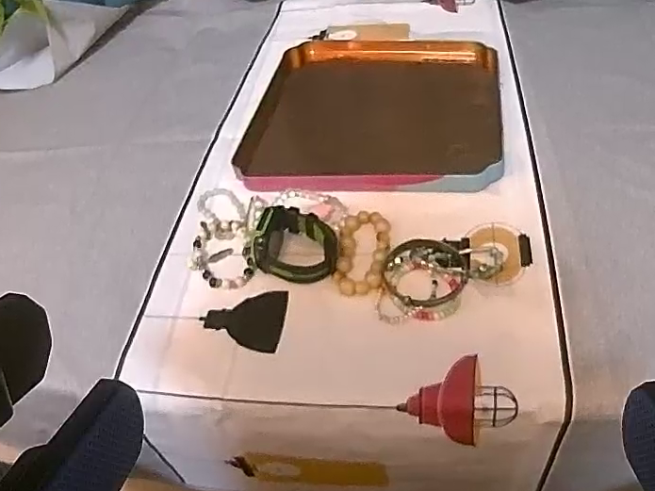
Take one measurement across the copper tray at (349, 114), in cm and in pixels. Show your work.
Real size ≈ 26.1 cm
Edge pixels: (253, 115), (500, 115)
Apparent size = 500 − 253 = 247 px
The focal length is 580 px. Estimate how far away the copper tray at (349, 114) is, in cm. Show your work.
Distance = focal length × real size ÷ apparent size = 580 × 26.1 ÷ 247 = 61.3 cm
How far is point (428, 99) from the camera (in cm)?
61.6
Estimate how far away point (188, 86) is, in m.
0.693
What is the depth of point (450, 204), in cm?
49.5
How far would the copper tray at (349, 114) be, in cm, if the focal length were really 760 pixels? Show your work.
Distance = focal length × real size ÷ apparent size = 760 × 26.1 ÷ 247 = 80.3 cm
